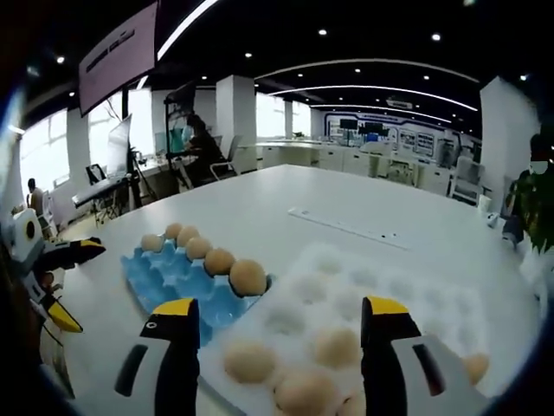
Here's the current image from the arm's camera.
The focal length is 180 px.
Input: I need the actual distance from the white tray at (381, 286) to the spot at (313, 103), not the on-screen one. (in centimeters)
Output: approximately 741.5 centimeters
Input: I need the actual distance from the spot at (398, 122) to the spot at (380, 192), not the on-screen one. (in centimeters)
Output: approximately 699.0 centimeters
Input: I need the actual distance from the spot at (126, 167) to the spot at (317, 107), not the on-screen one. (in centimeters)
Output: approximately 722.5 centimeters
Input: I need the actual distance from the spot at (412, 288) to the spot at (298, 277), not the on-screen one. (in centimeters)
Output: approximately 15.4 centimeters
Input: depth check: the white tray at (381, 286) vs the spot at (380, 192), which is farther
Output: the spot at (380, 192)
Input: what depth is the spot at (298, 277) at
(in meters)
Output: approximately 0.213 meters
